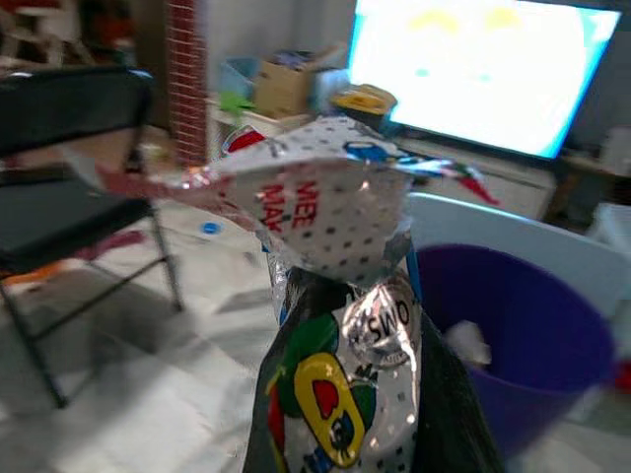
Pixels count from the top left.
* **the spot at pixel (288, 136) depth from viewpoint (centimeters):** 6.7
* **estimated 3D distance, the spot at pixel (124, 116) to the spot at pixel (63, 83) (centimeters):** 18.1
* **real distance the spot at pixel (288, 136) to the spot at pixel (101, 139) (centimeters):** 105.8
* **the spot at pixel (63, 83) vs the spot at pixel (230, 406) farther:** spot at pixel (230, 406)
